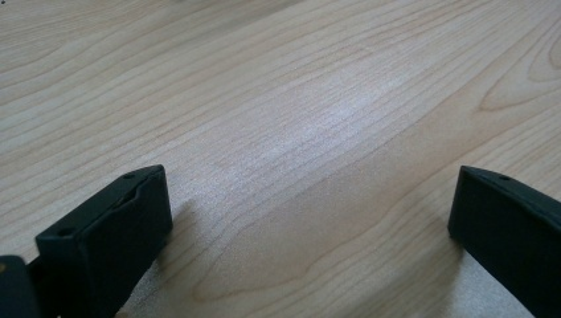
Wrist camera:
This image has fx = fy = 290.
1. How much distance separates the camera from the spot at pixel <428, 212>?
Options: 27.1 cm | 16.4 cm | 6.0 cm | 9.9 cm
9.9 cm
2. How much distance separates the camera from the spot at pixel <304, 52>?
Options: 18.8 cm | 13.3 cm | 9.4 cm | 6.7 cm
13.3 cm
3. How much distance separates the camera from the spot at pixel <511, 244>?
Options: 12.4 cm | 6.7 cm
6.7 cm
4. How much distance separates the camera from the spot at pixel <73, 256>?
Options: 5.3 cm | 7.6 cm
5.3 cm
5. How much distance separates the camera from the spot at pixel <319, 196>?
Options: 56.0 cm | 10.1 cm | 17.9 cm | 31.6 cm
10.1 cm
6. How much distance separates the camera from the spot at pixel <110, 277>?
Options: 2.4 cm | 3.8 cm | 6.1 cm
6.1 cm
